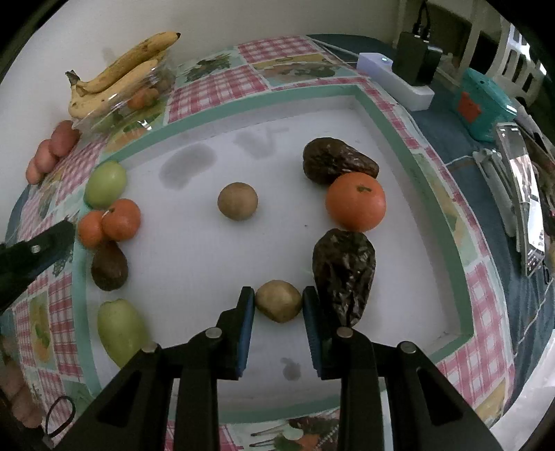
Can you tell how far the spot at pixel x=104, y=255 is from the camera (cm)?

12.6 cm.

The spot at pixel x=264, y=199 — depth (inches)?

6.1 in.

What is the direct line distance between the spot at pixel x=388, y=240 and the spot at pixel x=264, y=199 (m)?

0.095 m.

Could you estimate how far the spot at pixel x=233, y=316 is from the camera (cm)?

9.2 cm.

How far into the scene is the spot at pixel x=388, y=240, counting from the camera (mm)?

137 mm.

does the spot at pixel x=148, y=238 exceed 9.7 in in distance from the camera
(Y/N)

N.

